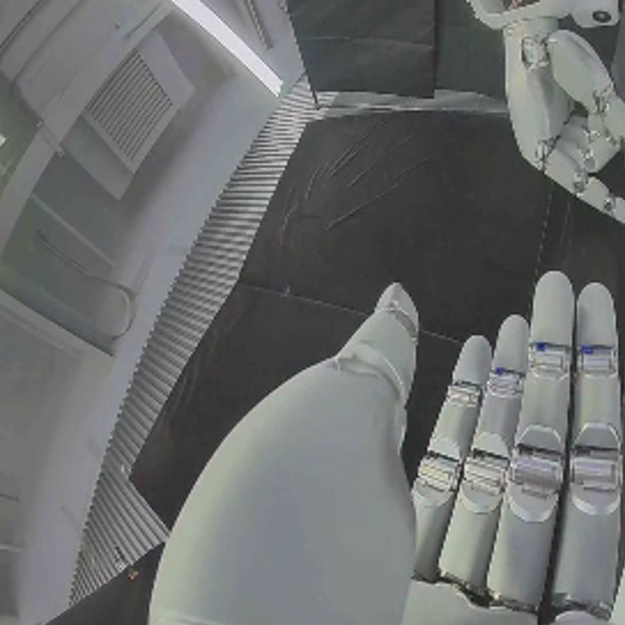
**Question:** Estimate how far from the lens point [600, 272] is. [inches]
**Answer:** 22.4 in.

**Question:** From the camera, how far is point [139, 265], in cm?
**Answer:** 160.2 cm.

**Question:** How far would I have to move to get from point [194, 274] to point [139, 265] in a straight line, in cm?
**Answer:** 44.5 cm.

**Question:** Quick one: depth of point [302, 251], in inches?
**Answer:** 42.3 in.

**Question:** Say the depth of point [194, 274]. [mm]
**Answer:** 1415 mm.

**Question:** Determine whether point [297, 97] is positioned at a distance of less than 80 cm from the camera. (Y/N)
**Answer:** N.

